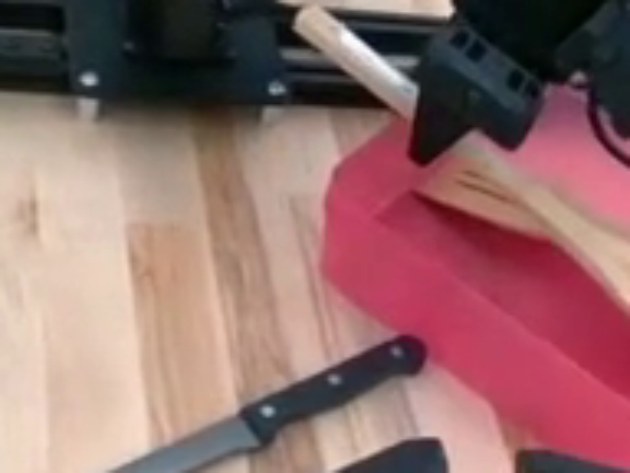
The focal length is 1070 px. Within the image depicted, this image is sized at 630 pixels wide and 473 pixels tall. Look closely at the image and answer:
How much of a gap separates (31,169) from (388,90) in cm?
19.6

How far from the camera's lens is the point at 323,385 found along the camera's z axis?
51.9 cm

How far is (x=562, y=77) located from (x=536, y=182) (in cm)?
8.4

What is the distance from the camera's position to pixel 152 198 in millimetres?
592

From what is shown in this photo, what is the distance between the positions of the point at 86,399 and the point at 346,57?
0.226 metres

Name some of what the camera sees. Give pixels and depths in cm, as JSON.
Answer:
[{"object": "pale wooden spatula", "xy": [592, 234], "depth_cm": 56.5}]

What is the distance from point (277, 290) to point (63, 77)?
180 mm

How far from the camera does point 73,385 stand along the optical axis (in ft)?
1.646

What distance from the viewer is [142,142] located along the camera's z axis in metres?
0.620

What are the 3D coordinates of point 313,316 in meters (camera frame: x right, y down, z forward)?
(0.000, 0.043, 0.560)

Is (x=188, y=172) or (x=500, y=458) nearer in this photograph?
(x=500, y=458)

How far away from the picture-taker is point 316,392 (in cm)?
51.4

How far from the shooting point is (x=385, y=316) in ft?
1.846

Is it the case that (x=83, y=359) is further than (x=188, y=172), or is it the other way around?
(x=188, y=172)

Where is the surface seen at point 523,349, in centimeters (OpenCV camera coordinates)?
(10.2, 5.5, 51.3)

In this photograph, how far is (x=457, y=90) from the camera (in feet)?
1.489

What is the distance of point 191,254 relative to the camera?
570 mm

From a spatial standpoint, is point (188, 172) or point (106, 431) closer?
point (106, 431)
